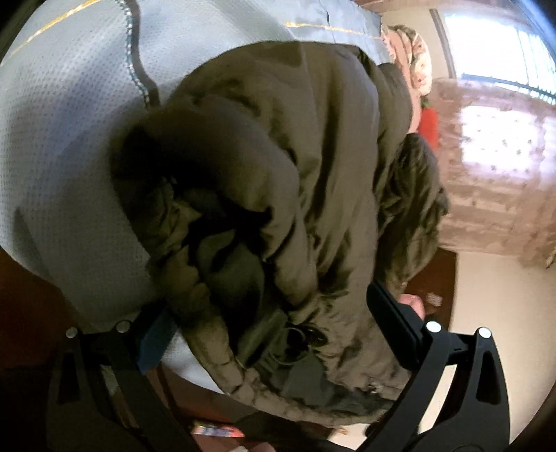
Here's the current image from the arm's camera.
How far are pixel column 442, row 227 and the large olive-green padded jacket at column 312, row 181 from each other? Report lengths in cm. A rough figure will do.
224 centimeters.
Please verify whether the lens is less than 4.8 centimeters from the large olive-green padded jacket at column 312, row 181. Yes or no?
No.
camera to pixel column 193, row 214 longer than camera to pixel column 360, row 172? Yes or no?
No.
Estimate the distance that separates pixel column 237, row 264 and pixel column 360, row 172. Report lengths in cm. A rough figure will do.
7 centimeters.
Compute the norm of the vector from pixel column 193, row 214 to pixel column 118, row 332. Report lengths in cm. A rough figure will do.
6 centimeters.
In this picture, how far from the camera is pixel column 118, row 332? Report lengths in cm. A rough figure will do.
6 centimeters.
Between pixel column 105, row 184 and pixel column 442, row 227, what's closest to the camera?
Pixel column 105, row 184.
